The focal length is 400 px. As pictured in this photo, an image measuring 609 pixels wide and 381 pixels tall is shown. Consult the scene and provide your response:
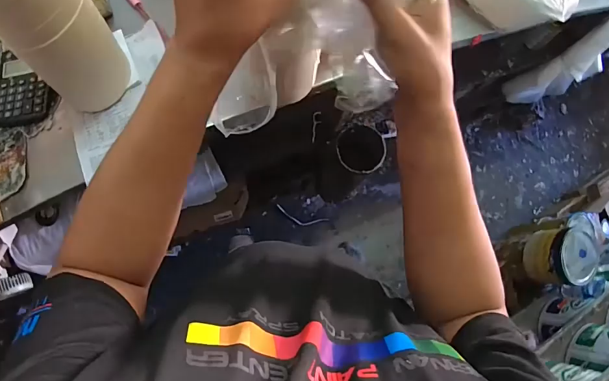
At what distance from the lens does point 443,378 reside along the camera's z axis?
0.234 meters

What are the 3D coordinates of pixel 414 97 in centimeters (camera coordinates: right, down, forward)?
(8.0, -6.7, 27.5)

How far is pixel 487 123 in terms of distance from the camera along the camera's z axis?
1.590m

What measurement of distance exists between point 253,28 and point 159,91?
0.077m

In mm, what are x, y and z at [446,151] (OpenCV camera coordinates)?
(110, -30, 295)

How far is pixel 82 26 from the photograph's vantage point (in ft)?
1.151

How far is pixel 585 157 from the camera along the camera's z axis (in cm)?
161.2

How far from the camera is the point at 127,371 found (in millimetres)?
195

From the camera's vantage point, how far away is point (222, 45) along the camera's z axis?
0.236 m

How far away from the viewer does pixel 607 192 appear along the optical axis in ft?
4.170

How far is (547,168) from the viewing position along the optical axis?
164.3cm

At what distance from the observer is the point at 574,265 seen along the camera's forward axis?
897mm

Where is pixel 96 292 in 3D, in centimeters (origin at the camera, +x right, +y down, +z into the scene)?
(-15.6, 7.7, 26.5)

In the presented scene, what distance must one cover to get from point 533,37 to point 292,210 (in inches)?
39.21
